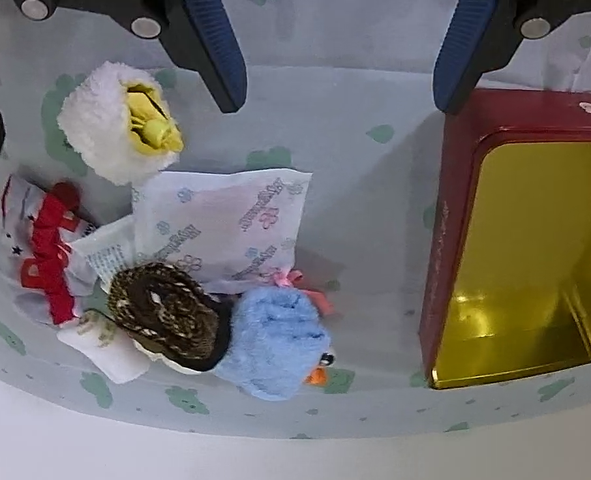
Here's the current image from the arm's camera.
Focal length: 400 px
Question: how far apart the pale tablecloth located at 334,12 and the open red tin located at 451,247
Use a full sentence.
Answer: The distance separating the pale tablecloth located at 334,12 and the open red tin located at 451,247 is roughly 13.2cm.

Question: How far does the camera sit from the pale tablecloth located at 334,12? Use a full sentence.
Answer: The estimated depth of the pale tablecloth located at 334,12 from the camera is 16.0cm.

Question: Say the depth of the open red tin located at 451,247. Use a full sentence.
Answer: From the viewpoint of this photo, the open red tin located at 451,247 is 20.1cm away.

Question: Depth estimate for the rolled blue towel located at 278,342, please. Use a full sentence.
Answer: Measured from the camera, the rolled blue towel located at 278,342 is 21.3cm away.

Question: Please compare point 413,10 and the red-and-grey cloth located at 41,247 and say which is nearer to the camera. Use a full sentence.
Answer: Of point 413,10 and the red-and-grey cloth located at 41,247, the lower depth value goes to point 413,10.

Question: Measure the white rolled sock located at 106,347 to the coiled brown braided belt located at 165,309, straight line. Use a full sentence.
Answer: The distance separating the white rolled sock located at 106,347 and the coiled brown braided belt located at 165,309 is roughly 16.1cm.

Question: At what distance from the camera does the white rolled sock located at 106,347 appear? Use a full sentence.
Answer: The white rolled sock located at 106,347 has a depth from the camera of 32.6cm.

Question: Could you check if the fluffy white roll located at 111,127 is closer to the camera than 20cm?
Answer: Yes

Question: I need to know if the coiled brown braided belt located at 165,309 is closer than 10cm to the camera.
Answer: No

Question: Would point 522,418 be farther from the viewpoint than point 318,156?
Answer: Yes

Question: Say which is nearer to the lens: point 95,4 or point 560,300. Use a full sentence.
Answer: Between point 95,4 and point 560,300, the one closer to the camera is point 95,4.

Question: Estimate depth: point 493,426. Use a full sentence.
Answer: The distance from the camera to point 493,426 is 48.2cm.

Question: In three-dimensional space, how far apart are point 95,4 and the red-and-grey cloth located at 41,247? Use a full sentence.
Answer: From point 95,4 to the red-and-grey cloth located at 41,247 it is 21.8cm.

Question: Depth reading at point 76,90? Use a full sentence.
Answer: Point 76,90 is at a depth of 16.2cm.

